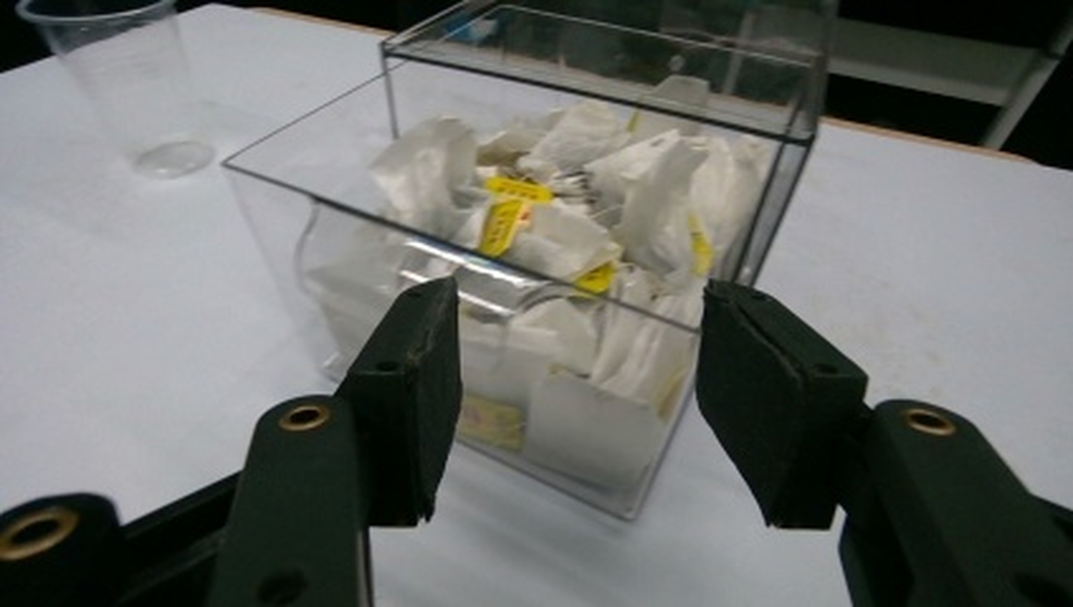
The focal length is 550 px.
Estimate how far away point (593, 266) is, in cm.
18.2
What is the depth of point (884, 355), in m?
0.249
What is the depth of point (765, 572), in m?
0.179
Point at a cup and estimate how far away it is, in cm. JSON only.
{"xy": [120, 77], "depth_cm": 29.2}
